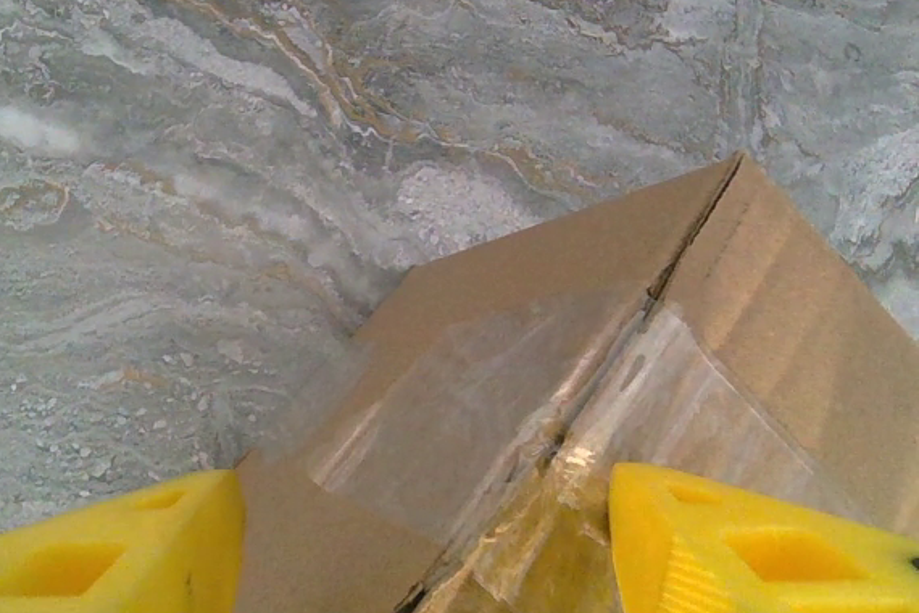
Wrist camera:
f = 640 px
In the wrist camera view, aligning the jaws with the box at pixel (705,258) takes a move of 50 mm to the right and 25 mm up.
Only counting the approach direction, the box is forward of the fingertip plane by 31 mm.
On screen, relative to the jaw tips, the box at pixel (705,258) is higher.
